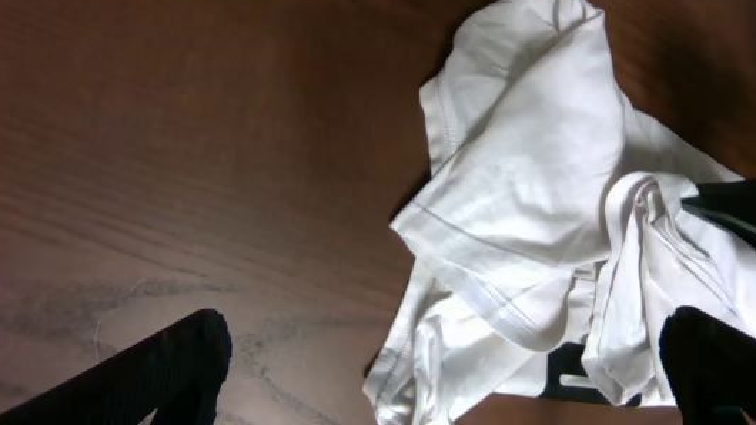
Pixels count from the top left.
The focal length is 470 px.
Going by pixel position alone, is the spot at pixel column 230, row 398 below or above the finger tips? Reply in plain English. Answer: In the frame, the spot at pixel column 230, row 398 is below the finger tips.
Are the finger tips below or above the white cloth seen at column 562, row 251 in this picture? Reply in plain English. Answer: The finger tips appear below the white cloth seen at column 562, row 251 in the picture.
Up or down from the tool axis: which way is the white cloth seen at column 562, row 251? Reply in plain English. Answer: To aim directly at the white cloth seen at column 562, row 251, the end effector must shift, in its own frame, down.
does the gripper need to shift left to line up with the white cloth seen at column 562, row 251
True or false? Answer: False.
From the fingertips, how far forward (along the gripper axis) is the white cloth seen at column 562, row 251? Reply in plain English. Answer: Projected onto the approach axis, the distance from the fingertips to the white cloth seen at column 562, row 251 comes to 0.18 metres.
